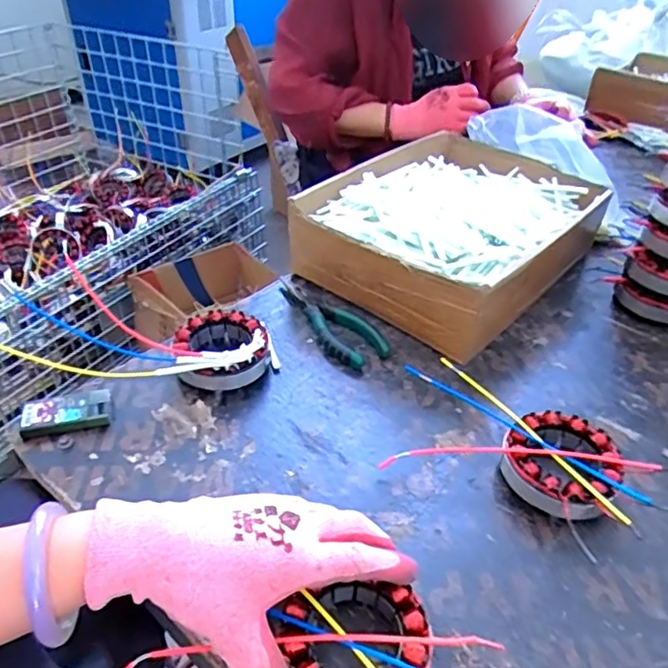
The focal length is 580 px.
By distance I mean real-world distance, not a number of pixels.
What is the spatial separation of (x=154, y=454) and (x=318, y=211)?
0.313 meters

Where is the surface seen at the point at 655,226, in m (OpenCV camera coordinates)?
(0.329, -0.110, 0.592)

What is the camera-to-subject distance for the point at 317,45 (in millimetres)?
965

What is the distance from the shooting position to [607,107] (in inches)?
43.94

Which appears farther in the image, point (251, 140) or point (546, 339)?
point (251, 140)

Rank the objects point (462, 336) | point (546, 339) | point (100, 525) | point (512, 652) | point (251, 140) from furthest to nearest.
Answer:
point (251, 140) → point (546, 339) → point (462, 336) → point (512, 652) → point (100, 525)

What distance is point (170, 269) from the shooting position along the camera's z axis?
117.9 cm

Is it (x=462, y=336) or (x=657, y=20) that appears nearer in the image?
(x=462, y=336)

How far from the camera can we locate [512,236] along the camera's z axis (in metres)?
0.598

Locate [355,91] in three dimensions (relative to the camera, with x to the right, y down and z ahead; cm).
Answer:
(3.6, -40.0, 95.5)

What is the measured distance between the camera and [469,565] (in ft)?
1.297

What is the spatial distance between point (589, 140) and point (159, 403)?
816 mm

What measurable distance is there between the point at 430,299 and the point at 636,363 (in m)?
0.221

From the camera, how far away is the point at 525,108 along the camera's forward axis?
747mm

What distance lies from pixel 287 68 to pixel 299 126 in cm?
12.8

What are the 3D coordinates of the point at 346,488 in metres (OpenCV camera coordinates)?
(0.010, 0.116, 0.437)

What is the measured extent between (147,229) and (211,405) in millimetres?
762

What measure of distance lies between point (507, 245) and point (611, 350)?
14.9 centimetres

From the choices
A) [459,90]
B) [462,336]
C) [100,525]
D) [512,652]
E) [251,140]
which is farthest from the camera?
[251,140]

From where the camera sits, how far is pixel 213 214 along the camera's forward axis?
4.319 feet

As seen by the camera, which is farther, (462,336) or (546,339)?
(546,339)

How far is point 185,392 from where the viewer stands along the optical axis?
0.507 m

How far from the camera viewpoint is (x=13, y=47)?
4.484 feet
